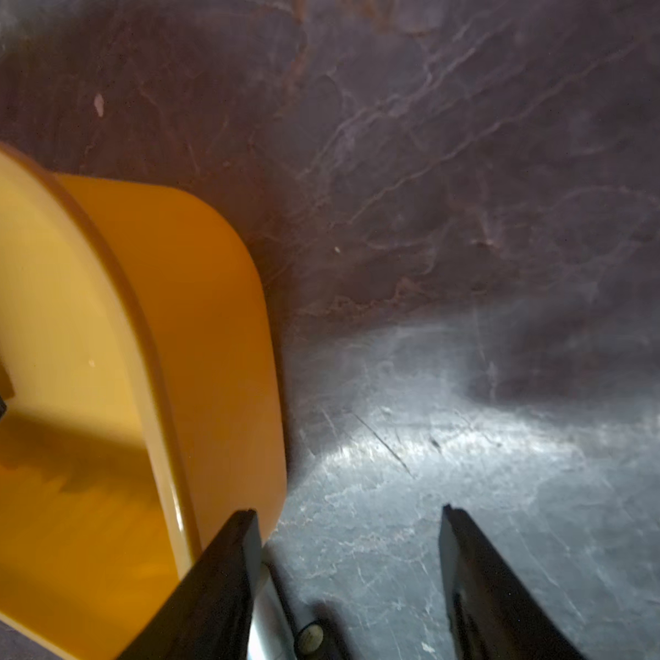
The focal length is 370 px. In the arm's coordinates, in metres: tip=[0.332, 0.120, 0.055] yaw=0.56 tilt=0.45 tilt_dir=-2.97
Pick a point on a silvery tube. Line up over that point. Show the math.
Silvery tube: pixel (275, 599)
Where the gripper would land: (398, 435)
Gap right in the image ≈ -0.055 m
Gap up in the image ≈ -0.097 m
Image right, in the arm's axes = (cos(yaw), sin(yaw)) = (cos(0.56), sin(0.56)) = (0.847, 0.531)
Image up, in the arm's axes = (-sin(yaw), cos(yaw)) = (-0.531, 0.847)
Move = gap right * image right + gap up * image up = -0.055 * (0.847, 0.531) + (-0.097) * (-0.531, 0.847) = (0.005, -0.111) m
Target = tip + move = (0.332, 0.120) + (0.005, -0.111) = (0.337, 0.009) m
Length of the move = sqrt(0.005^2 + (-0.111)^2) = 0.111 m
Lined up already (within 0.02 m)? 0.111 >= 0.02, so no
